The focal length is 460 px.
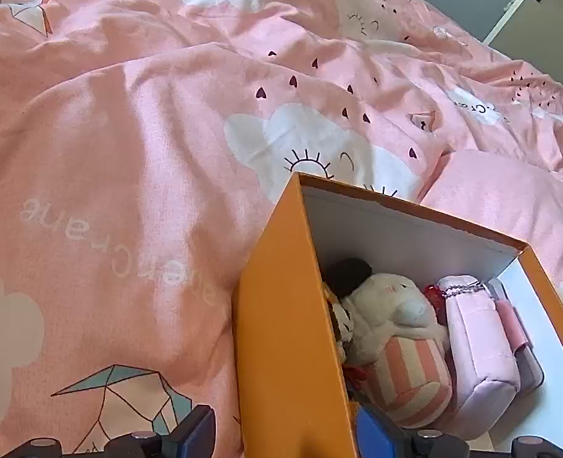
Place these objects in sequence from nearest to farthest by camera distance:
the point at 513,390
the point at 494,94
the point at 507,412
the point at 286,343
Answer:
the point at 286,343 → the point at 513,390 → the point at 507,412 → the point at 494,94

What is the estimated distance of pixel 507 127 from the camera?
30.38 inches

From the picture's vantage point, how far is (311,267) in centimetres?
21.0

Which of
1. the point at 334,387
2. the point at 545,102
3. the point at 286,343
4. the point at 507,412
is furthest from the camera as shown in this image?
the point at 545,102

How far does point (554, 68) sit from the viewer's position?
1.94 meters

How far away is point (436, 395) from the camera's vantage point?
0.25 m

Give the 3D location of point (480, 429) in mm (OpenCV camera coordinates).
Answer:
(140, 135, 278)

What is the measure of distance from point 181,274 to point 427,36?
0.90 metres

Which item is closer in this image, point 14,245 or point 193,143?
point 14,245

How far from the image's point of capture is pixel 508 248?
0.33 metres

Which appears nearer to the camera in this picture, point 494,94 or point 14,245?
point 14,245

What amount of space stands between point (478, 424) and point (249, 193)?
9.43 inches

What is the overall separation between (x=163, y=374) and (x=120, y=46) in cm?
31.9

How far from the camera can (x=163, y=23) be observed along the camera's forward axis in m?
0.49

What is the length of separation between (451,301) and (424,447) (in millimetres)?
228

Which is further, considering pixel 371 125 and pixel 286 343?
pixel 371 125

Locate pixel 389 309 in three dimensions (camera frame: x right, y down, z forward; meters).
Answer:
(0.070, 0.051, 0.289)

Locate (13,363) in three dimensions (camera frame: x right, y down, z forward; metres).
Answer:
(-0.140, 0.064, 0.204)

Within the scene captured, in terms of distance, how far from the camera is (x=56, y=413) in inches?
7.87

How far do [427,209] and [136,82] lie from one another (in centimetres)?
26.3

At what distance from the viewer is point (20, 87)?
30.6 centimetres

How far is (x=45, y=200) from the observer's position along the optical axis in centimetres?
26.3

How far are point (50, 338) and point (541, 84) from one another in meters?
1.33
